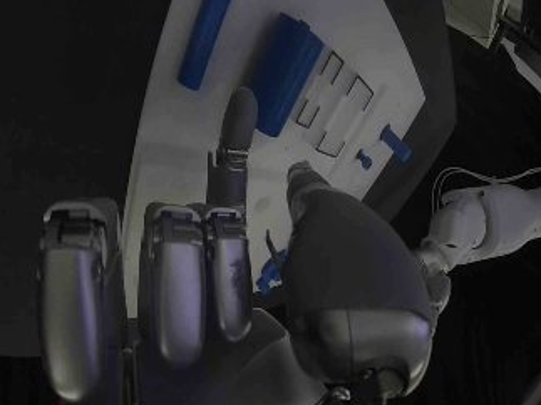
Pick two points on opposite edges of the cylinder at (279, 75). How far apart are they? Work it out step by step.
True size ~ 3.3 cm
Edges: (255, 63), (303, 88)
Size in the image = sqrt((303 - 255)**2 + (88 - 63)**2) = 54 px
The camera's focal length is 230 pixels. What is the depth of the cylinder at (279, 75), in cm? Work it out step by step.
Distance = focal length * true size / size in the image = 230 * 3.3 / 54 = 14.1 cm
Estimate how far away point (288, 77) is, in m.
0.129
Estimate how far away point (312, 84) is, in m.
0.167
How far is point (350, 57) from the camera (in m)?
0.183
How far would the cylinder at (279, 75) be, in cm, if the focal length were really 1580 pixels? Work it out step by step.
Distance = focal length * true size / size in the image = 1580 * 3.3 / 54 = 96.6 cm
